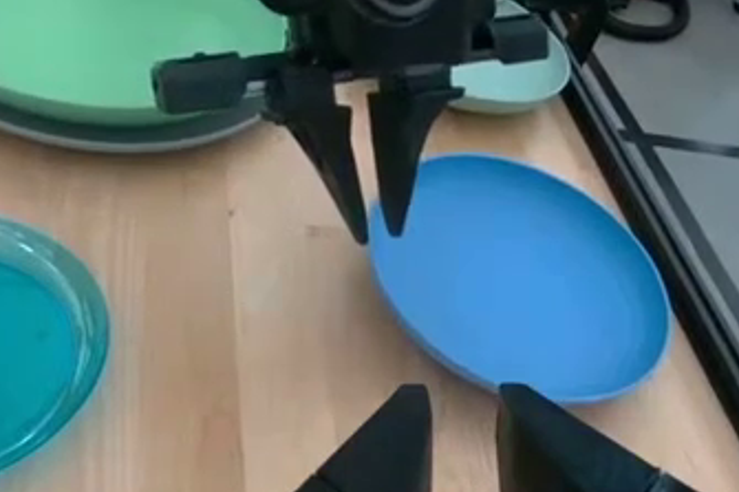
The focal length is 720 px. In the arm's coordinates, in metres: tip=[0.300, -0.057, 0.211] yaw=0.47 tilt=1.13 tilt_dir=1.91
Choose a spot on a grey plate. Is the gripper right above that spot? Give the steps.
Grey plate: pixel (38, 131)
Where the gripper would land: below the picture
Error right in the picture ≈ -0.167 m
Error up in the picture ≈ 0.280 m
Picture right, in the arm's axes = (cos(yaw), sin(yaw)) = (cos(0.47), sin(0.47)) = (0.892, 0.453)
Picture up, in the arm's axes = (-sin(yaw), cos(yaw)) = (-0.453, 0.892)
Move = error right × picture right + error up × picture up = -0.167 × (0.892, 0.453) + 0.280 × (-0.453, 0.892) = (-0.276, 0.174) m
Goal = tip + move = (0.300, -0.057) + (-0.276, 0.174) = (0.024, 0.117) m
Distance to move = √((-0.276)² + 0.174²) = 0.326 m
Lined up (within 0.02 m)? 0.326 ≥ 0.02, so no
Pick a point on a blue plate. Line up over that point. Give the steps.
Blue plate: pixel (517, 274)
Where the gripper would land: below the picture
Error right in the picture ≈ 0.131 m
Error up in the picture ≈ 0.262 m
Picture right, in the arm's axes = (cos(yaw), sin(yaw)) = (cos(0.47), sin(0.47)) = (0.892, 0.453)
Picture up, in the arm's axes = (-sin(yaw), cos(yaw)) = (-0.453, 0.892)
Move = error right × picture right + error up × picture up = 0.131 × (0.892, 0.453) + 0.262 × (-0.453, 0.892) = (-0.002, 0.293) m
Goal = tip + move = (0.300, -0.057) + (-0.002, 0.293) = (0.298, 0.236) m
Distance to move = √((-0.002)² + 0.293²) = 0.293 m
Lined up before the move (within 0.02 m)? 0.293 ≥ 0.02, so no
